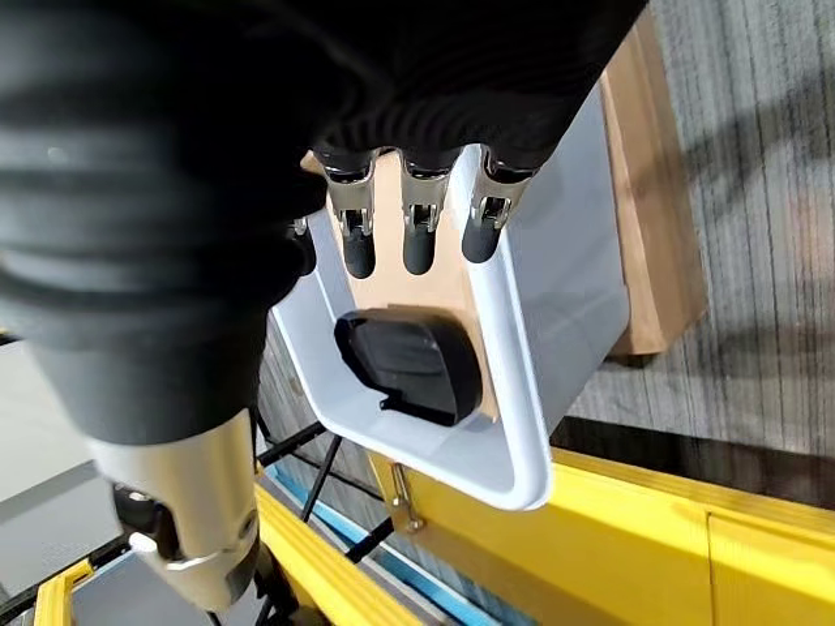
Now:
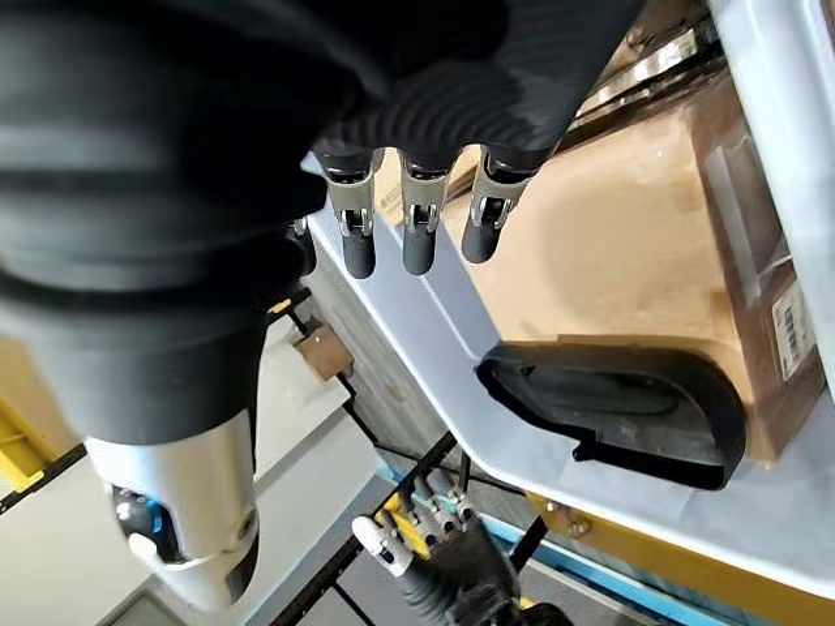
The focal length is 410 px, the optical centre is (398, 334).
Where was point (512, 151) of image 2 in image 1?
on the gripper
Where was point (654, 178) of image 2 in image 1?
hidden
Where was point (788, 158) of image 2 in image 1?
hidden
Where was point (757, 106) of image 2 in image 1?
hidden
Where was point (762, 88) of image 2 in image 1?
hidden
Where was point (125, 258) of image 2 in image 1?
on the gripper
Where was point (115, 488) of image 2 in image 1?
on the gripper
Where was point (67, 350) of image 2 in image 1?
on the gripper
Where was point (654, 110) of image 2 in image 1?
hidden
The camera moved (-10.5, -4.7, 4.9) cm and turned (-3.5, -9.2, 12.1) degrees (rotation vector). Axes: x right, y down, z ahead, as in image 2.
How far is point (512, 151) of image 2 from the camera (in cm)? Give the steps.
Same point in image 1: it moves with the camera, so can't triangulate
Estimated depth ≈ 10.7 cm
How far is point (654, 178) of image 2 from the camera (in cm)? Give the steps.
Same point in image 1: hidden, so can't triangulate
Estimated depth ≈ 25.2 cm
